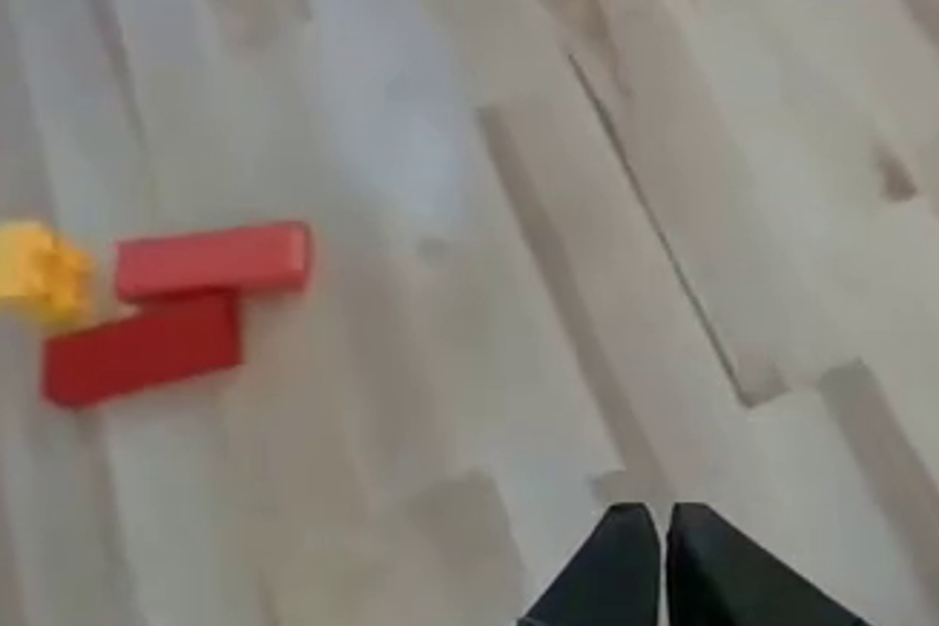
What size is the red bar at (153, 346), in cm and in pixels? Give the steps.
Real size ~ 7.8 cm
Edges: (43, 376), (240, 323)
Apparent size = sqrt((240 - 43)**2 + (376 - 323)**2) = 204 px
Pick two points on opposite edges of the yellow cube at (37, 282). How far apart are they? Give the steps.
Real size ~ 3.3 cm
Edges: (24, 315), (57, 235)
Apparent size = sqrt((57 - 24)**2 + (315 - 235)**2) = 87 px
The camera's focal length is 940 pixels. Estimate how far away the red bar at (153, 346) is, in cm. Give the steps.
Depth = focal length * real size / apparent size = 940 * 7.8 / 204 = 35.9 cm
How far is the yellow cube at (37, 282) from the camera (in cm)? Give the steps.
Depth = focal length * real size / apparent size = 940 * 3.3 / 87 = 35.7 cm
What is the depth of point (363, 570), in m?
0.320
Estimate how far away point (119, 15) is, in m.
0.420
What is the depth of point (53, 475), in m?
0.354
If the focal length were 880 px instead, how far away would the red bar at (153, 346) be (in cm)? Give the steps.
Depth = focal length * real size / apparent size = 880 * 7.8 / 204 = 33.6 cm
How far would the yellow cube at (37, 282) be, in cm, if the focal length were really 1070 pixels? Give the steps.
Depth = focal length * real size / apparent size = 1070 * 3.3 / 87 = 40.6 cm
